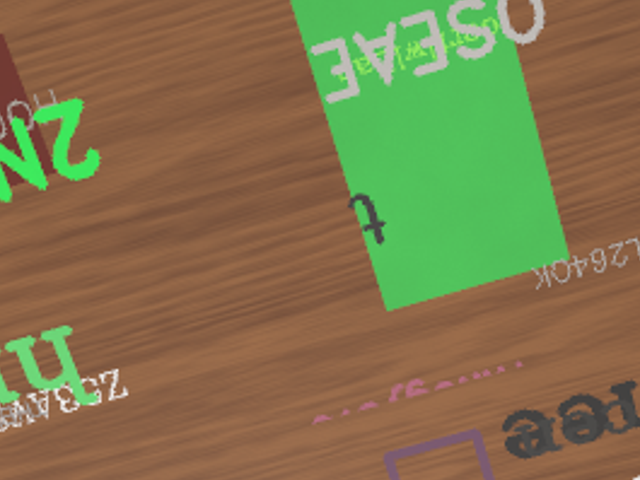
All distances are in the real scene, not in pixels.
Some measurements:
Euclidean distance point (141, 416) to point (332, 189)	92 mm.
point (105, 34) distance from lens	292 mm.
point (199, 430) depth	309 mm.
